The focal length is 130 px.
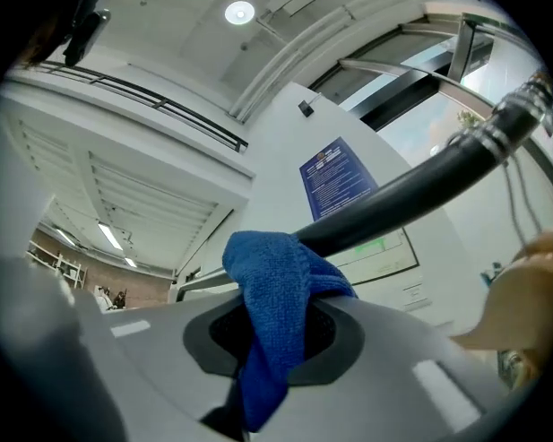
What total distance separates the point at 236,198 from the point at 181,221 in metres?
1.35

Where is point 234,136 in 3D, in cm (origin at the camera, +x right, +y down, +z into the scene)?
(-66.2, -131.2, 186.6)

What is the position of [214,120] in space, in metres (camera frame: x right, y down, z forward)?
(-1.152, -1.853, 2.043)

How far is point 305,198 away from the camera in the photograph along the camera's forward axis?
67.8cm

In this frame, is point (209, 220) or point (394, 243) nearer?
point (394, 243)

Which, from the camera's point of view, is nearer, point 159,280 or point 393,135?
point 393,135

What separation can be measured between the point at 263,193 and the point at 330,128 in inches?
26.04

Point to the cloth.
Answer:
(275, 316)

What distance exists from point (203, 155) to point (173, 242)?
7.580 ft

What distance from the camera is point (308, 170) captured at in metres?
0.71

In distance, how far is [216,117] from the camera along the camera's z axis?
6.924 ft

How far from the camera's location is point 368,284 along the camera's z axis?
346mm

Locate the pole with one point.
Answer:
(414, 194)

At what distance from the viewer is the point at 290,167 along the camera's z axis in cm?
87.2

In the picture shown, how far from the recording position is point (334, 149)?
23.94 inches

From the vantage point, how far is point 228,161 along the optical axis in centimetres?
118.5

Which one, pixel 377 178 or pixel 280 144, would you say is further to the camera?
pixel 280 144

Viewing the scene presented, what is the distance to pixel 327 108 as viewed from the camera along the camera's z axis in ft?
2.49

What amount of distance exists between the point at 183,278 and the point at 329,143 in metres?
5.63
